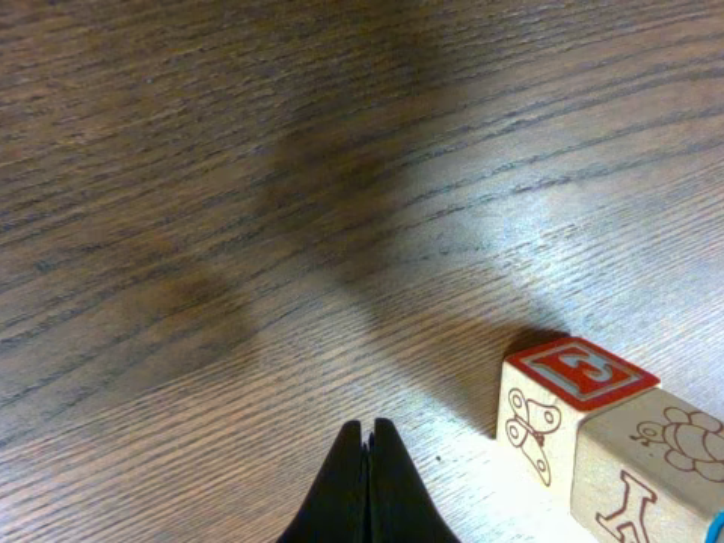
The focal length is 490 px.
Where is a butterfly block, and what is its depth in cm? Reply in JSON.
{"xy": [567, 379], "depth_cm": 13.1}
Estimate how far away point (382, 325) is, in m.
0.120
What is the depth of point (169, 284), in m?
0.096
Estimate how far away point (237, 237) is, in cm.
9.9
